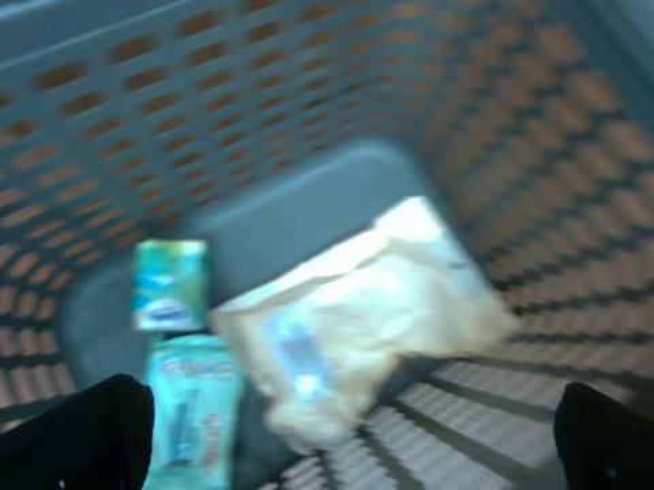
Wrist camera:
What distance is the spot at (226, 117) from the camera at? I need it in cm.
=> Around 31.3 cm
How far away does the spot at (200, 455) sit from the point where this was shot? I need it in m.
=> Around 0.344 m
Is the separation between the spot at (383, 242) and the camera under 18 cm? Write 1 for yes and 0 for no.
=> 0
